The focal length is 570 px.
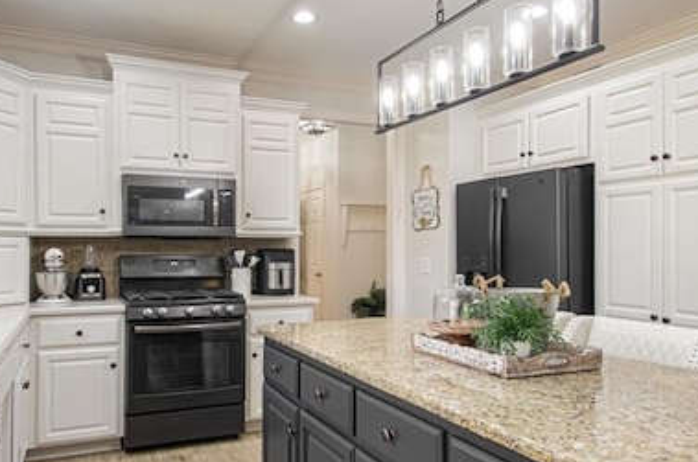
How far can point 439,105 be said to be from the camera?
7.11 feet

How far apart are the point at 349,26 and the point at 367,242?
336 centimetres

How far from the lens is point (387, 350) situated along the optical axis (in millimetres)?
1976

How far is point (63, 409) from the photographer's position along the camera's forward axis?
3225 millimetres

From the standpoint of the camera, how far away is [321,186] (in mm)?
6800

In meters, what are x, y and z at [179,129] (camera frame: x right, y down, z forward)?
(-1.14, -0.67, 3.74)

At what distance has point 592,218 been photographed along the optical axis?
3.66 metres

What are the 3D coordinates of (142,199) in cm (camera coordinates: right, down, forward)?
(-136, -20, 363)

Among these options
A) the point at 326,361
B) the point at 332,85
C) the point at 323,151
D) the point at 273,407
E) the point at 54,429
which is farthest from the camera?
the point at 323,151

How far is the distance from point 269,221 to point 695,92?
8.77 feet

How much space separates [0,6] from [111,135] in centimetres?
96

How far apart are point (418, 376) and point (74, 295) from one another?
9.73 feet

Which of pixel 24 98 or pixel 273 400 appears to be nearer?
pixel 273 400

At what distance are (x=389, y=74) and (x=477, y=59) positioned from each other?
0.56 meters

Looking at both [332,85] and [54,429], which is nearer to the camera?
[54,429]

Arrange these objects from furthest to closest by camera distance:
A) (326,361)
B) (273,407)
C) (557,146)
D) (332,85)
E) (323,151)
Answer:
1. (323,151)
2. (332,85)
3. (557,146)
4. (273,407)
5. (326,361)

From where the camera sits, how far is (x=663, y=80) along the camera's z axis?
10.8ft

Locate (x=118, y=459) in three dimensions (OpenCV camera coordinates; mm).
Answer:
(-1402, 1388, 3290)

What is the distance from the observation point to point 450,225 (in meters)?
4.59

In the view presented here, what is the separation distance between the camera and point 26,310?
3.12 m

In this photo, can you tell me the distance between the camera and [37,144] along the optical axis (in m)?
3.44

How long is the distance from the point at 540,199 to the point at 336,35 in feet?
5.76

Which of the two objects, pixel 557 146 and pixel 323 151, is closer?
pixel 557 146
